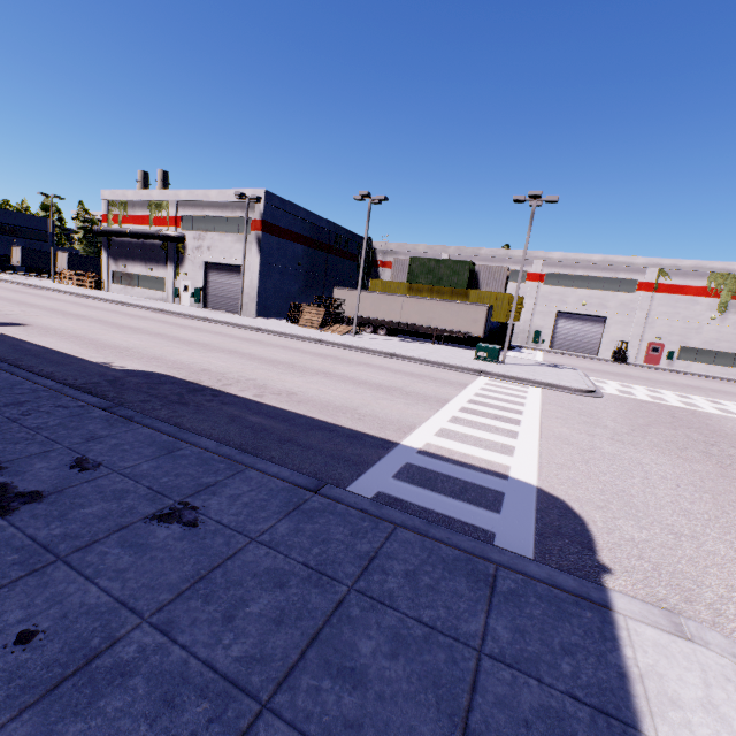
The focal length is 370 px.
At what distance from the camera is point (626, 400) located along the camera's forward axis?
687 inches

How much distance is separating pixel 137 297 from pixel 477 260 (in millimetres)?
39548

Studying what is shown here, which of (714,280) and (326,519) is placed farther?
(714,280)

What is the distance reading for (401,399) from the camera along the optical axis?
1219cm

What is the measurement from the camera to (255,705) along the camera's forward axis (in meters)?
2.50

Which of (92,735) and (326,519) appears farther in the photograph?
(326,519)

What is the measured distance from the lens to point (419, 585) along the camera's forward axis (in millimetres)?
3773

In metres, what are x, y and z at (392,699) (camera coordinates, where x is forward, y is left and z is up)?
(2.65, -0.18, -2.39)

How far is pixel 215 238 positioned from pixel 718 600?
126 ft

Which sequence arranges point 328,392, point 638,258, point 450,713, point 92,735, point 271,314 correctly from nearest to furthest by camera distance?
point 92,735 → point 450,713 → point 328,392 → point 271,314 → point 638,258

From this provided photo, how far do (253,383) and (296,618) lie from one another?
30.2ft

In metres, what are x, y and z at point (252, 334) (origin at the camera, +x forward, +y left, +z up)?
(23.66, 7.43, 2.18)

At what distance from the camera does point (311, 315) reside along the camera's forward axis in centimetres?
2981

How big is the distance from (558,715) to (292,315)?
30.5 metres

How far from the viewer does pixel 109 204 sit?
40656 mm

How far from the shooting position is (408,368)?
1842 centimetres

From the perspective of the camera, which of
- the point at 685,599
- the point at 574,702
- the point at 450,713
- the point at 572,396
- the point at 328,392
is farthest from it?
the point at 572,396

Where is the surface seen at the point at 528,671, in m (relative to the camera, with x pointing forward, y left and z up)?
(3.01, -1.31, -2.48)

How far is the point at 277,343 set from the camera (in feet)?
69.3

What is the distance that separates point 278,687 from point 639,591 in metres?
4.42

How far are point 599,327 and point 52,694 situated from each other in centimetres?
4833

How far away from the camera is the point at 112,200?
132 feet

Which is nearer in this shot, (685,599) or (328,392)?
(685,599)
